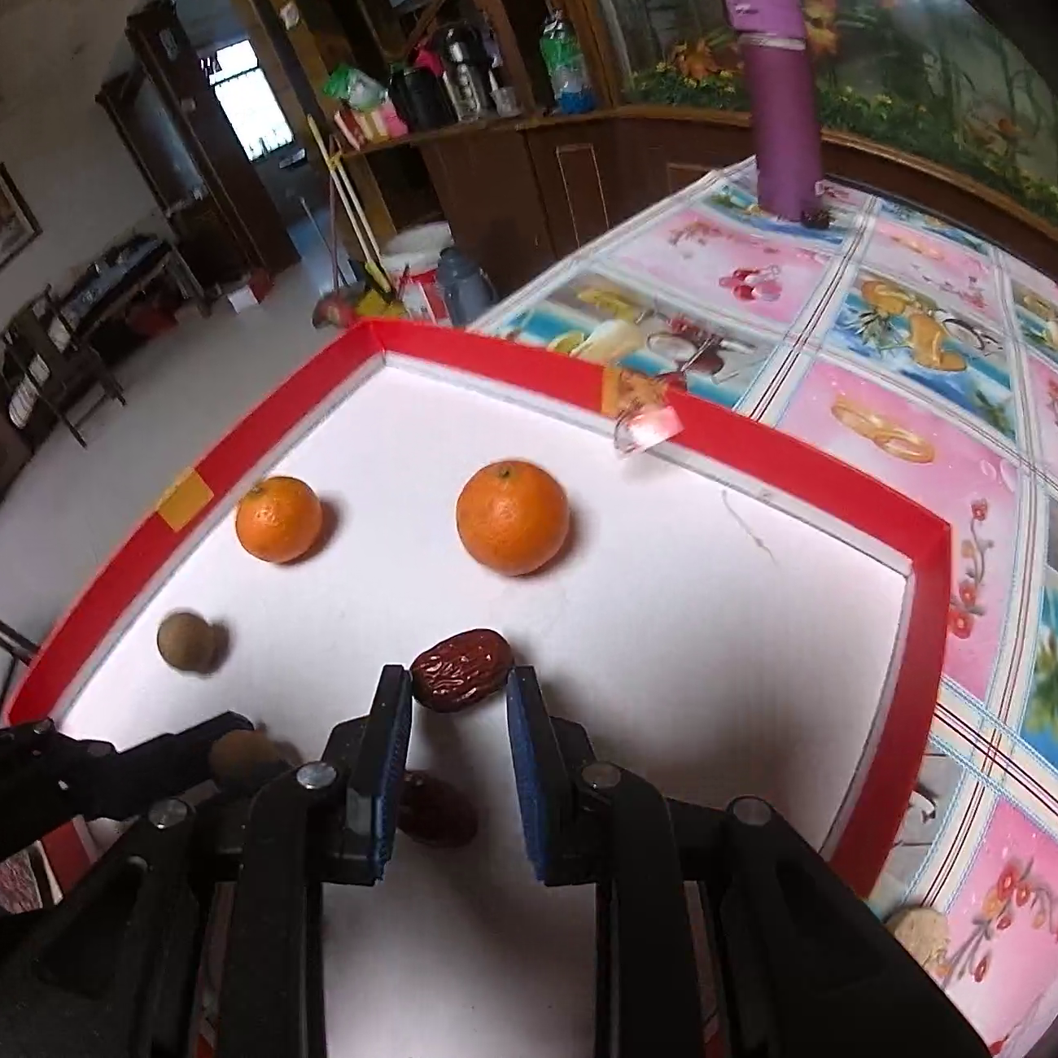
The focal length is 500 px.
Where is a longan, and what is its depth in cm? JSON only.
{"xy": [185, 641], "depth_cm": 15.1}
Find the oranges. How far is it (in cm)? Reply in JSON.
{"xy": [279, 519], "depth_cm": 16.5}
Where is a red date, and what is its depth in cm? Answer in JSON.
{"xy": [462, 670], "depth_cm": 12.0}
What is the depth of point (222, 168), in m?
2.313
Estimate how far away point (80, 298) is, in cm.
230.8
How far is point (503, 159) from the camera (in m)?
1.057
